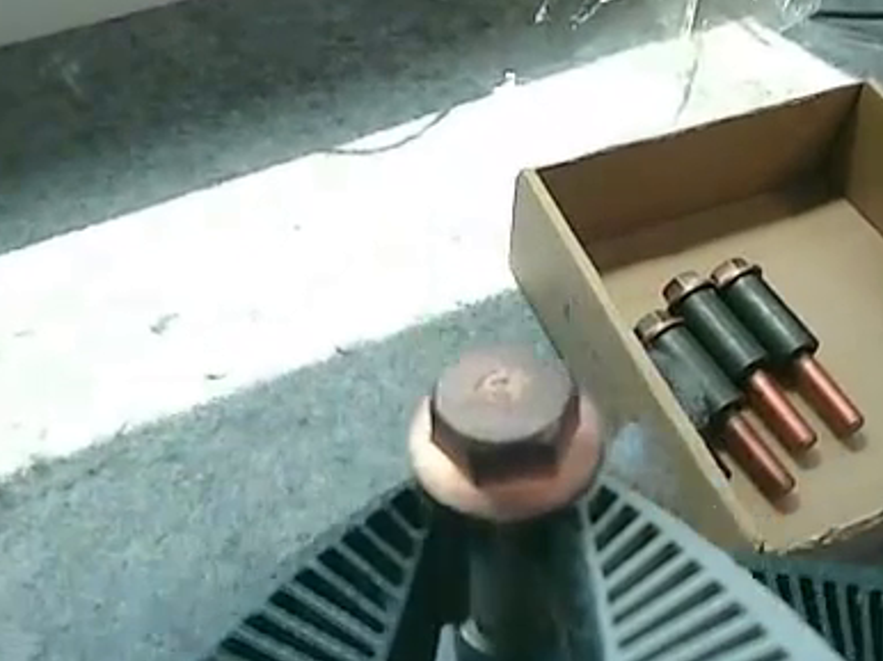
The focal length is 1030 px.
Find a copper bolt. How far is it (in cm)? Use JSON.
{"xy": [820, 389], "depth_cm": 34.9}
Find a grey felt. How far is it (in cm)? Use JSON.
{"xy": [1, 625], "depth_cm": 28.7}
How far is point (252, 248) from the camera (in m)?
0.383
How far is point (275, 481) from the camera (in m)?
0.322
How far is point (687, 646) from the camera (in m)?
0.090
